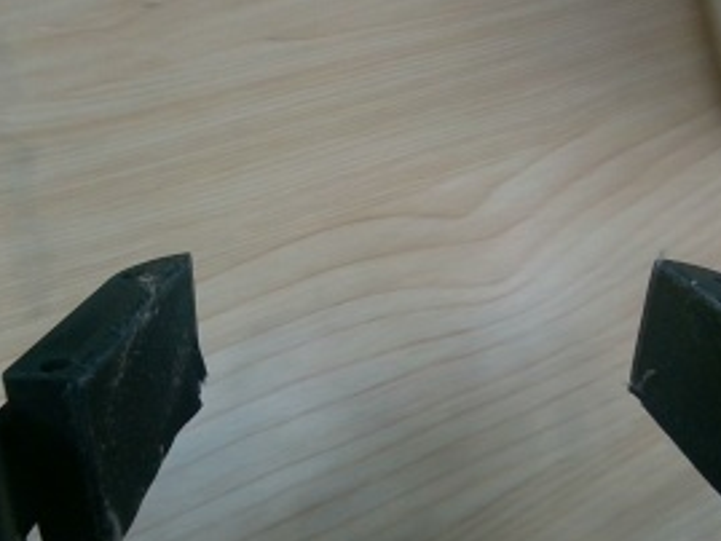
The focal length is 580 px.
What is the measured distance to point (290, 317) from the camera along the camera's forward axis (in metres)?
0.155

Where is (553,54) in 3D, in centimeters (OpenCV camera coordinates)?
(7.2, -8.1, 21.8)

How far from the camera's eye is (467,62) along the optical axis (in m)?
0.216

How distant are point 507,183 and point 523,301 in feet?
0.143

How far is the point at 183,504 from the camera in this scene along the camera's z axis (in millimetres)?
128

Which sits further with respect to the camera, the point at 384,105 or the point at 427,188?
the point at 384,105

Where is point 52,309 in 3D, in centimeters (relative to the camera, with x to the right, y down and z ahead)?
(-8.4, 1.1, 15.9)

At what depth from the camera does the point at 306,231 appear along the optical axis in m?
0.172

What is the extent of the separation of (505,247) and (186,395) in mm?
102

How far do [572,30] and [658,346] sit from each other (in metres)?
0.173

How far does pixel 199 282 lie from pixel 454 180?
8.3 cm

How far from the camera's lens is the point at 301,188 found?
18.1 centimetres

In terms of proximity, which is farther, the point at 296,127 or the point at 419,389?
the point at 296,127

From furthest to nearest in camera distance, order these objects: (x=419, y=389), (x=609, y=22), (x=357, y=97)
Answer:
(x=609, y=22) → (x=357, y=97) → (x=419, y=389)

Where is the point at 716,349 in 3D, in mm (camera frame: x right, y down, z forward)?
(50, 11, 81)

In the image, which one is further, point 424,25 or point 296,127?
point 424,25

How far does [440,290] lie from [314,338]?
3.7cm

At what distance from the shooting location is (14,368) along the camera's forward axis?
6.7 cm

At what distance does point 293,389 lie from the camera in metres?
0.143

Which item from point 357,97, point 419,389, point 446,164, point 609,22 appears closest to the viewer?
point 419,389

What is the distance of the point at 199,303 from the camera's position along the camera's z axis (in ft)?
0.522

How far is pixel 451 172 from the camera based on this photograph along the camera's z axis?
18.4cm

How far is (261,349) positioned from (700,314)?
101mm
